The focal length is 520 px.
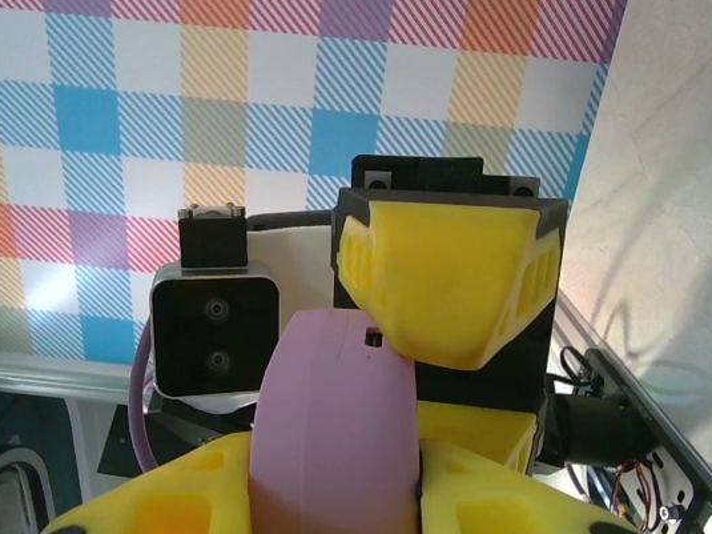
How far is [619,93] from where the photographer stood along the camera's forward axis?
573 mm

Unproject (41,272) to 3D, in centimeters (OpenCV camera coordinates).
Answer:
(-48.6, 0.8, 78.0)

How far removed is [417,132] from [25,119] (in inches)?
21.05

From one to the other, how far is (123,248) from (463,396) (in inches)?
27.82

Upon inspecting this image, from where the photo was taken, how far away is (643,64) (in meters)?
0.534

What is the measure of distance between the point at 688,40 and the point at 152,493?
554 mm

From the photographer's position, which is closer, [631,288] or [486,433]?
[486,433]

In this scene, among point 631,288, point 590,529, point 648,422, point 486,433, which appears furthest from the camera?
point 631,288

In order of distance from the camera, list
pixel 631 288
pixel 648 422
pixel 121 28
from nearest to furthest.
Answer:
pixel 648 422 < pixel 631 288 < pixel 121 28

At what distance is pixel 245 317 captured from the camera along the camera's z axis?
17.2cm

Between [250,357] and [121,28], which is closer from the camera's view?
[250,357]

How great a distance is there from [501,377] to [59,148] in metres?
0.736

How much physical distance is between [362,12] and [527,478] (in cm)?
65.9

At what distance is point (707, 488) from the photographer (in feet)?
1.279

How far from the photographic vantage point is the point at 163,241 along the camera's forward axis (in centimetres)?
75.5

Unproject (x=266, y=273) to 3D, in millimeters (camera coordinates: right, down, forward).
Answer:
(-30, 2, 174)

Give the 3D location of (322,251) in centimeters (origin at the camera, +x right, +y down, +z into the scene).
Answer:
(-1.2, -0.6, 18.6)

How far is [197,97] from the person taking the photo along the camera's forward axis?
0.677 metres

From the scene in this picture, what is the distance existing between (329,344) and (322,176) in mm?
642

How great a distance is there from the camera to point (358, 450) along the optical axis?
77 mm

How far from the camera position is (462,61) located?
66.1 centimetres

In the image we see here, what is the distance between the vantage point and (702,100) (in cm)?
44.1

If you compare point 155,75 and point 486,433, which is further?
point 155,75
